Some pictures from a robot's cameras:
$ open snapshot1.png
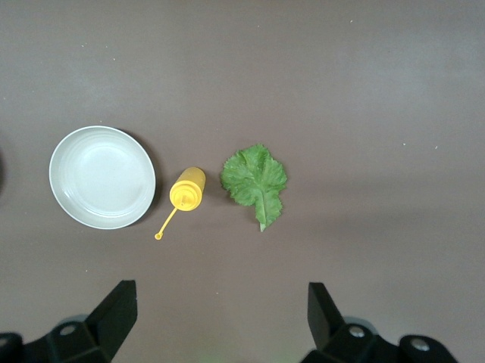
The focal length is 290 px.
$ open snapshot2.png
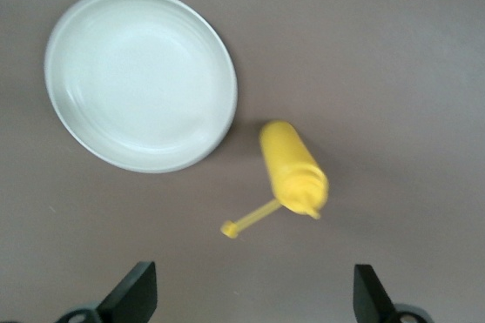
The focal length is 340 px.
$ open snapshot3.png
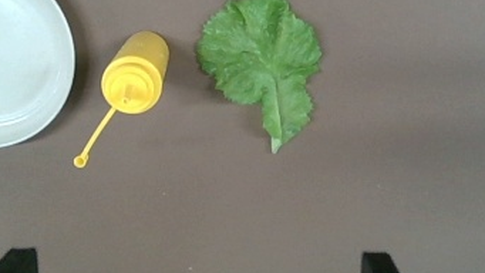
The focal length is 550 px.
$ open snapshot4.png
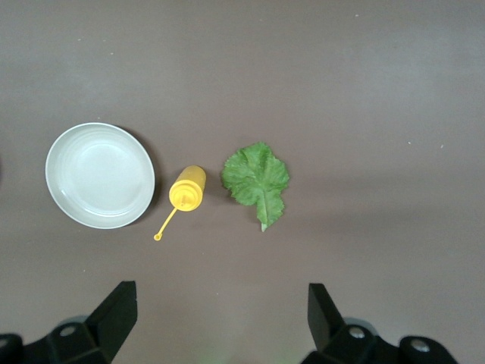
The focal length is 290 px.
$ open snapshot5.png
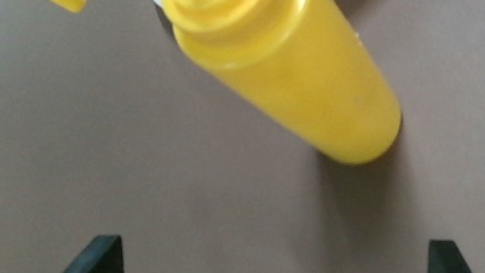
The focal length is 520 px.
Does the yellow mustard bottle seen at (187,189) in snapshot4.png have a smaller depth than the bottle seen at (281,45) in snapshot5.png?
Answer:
no
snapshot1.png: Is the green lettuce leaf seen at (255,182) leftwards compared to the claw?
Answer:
no
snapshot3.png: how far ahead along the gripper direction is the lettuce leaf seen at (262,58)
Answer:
38.9 cm
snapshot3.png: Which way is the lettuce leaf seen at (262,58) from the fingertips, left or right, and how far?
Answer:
right by 3.5 cm
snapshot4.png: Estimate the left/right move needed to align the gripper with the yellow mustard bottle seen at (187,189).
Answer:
left by 6.9 cm
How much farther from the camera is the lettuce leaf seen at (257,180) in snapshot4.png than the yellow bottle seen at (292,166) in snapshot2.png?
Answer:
22.9 cm
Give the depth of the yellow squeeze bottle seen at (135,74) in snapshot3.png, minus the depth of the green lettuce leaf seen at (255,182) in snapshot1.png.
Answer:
-11.8 cm
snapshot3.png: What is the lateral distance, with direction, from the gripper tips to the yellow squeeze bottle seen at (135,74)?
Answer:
left by 6.9 cm
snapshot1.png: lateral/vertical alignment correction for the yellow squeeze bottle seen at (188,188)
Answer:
left by 6.8 cm, then up by 2.0 cm
